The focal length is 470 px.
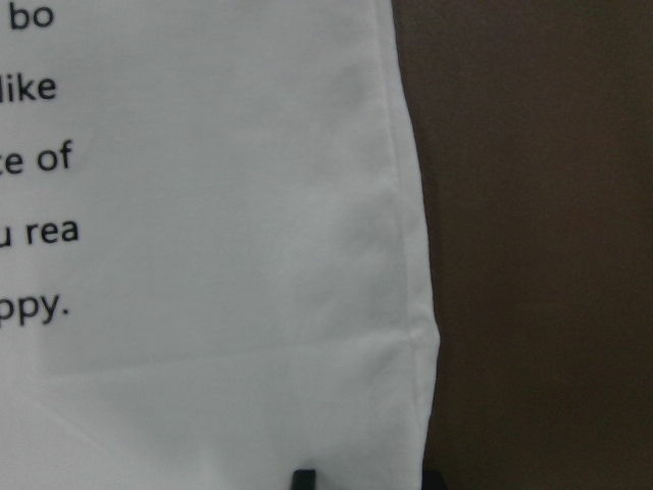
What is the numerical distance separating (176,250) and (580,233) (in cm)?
12.4

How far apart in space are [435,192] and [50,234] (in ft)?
0.387

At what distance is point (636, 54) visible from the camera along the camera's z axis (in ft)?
0.476

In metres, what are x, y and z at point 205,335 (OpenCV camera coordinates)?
(-0.037, 0.028, 0.143)

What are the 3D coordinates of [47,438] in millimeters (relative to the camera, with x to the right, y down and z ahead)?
(-85, 59, 142)

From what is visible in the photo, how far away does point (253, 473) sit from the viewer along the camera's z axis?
0.142 metres

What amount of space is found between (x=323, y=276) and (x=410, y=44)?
7.6 cm

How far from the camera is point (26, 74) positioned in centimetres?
14.3

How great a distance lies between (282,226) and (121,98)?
6.2 cm

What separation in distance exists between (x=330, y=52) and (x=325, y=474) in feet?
0.421

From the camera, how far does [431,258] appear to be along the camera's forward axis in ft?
0.476

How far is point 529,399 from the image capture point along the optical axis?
145 mm

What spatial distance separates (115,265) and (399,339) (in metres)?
0.089

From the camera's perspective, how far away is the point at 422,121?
0.145 meters

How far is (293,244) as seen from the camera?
0.144 m

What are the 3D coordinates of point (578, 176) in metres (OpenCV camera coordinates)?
(0.077, -0.021, 0.145)

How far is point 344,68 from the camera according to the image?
0.472ft

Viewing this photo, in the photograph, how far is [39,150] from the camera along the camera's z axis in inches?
5.64
